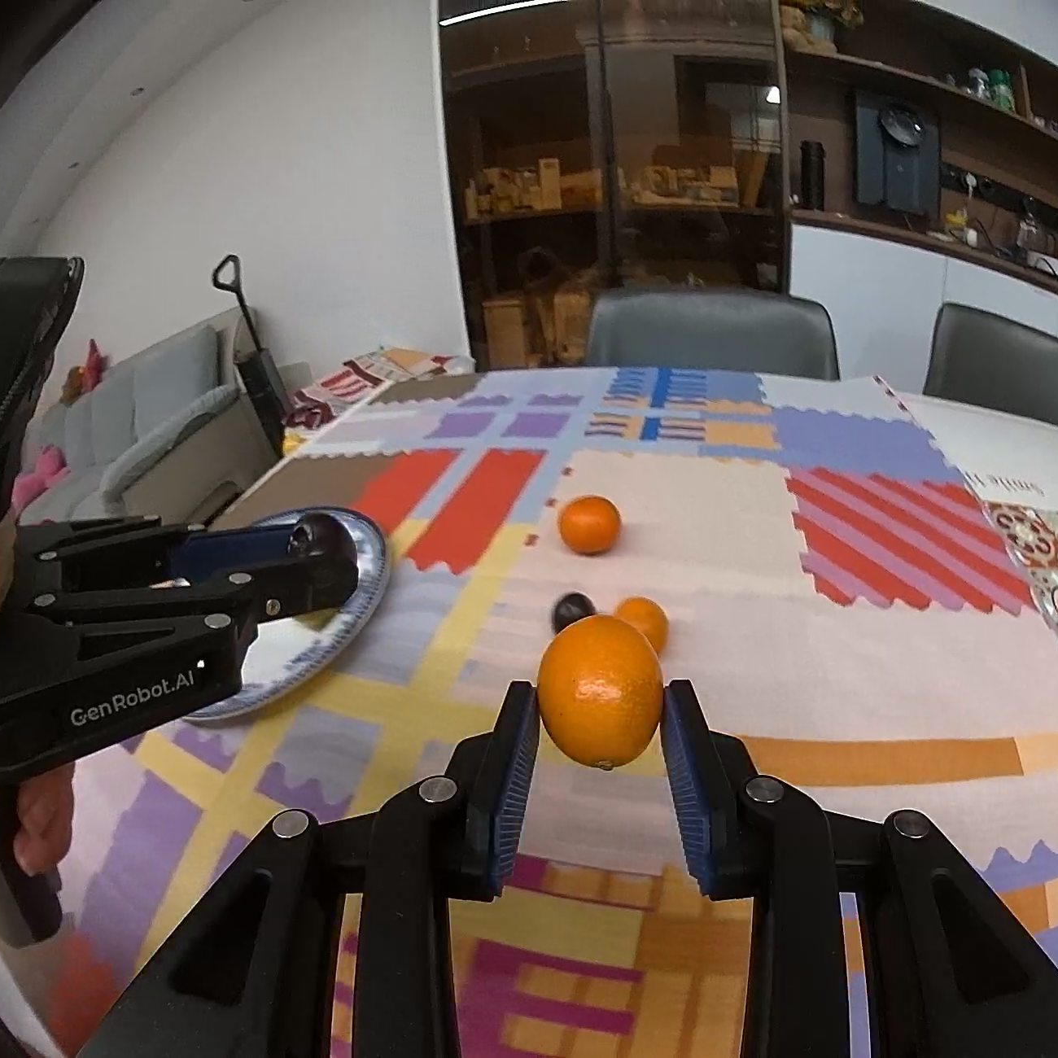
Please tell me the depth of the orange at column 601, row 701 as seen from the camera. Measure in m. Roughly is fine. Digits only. 0.11
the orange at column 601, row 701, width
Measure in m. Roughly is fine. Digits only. 0.03
